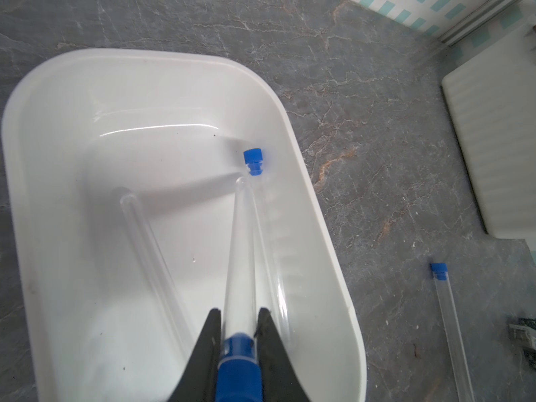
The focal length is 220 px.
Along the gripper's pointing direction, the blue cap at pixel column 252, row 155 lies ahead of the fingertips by 5.0 inches.
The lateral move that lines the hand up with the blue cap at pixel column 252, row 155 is 0.6 inches to the right.
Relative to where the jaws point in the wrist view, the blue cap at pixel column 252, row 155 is 1.1 inches up.
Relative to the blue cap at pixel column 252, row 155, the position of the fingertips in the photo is lower.
